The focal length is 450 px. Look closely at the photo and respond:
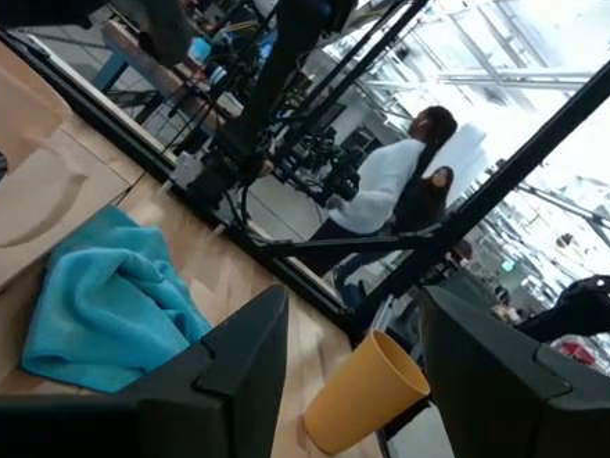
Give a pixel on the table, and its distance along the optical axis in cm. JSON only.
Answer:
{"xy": [259, 271], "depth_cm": 76.6}

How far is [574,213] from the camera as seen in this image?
147.11 inches

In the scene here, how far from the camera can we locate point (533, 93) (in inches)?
149.62

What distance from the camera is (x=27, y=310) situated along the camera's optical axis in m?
0.333

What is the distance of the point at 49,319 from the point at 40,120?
0.463 ft

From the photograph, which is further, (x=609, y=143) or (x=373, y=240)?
(x=609, y=143)

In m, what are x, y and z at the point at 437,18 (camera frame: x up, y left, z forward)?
(1.929, -1.217, 4.067)

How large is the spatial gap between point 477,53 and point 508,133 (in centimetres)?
78.7

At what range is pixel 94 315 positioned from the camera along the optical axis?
0.336 meters

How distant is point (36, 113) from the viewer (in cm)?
23.3

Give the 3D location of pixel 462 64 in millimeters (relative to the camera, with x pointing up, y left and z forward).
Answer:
(1524, -1462, 4105)

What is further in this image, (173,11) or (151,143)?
(151,143)

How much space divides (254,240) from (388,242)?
0.781 feet

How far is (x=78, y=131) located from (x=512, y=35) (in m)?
3.958

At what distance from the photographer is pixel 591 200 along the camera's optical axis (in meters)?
3.670

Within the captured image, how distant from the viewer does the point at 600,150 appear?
11.235 feet

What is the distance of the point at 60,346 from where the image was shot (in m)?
0.305

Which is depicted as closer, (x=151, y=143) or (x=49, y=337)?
(x=49, y=337)
